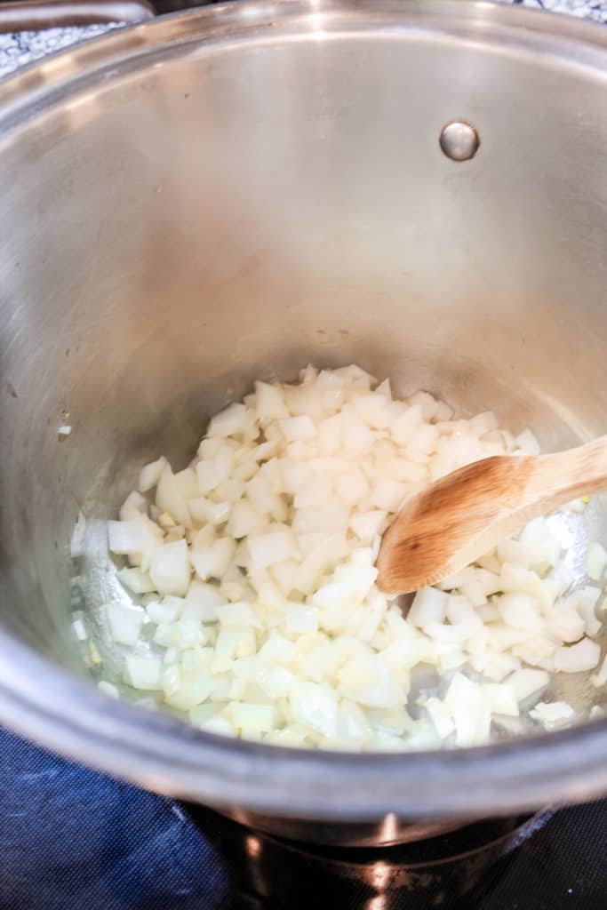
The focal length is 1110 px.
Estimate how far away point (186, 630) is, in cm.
28.5
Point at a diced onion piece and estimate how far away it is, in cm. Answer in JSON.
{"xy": [467, 711], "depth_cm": 26.8}
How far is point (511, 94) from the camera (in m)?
0.27
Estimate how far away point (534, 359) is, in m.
0.32
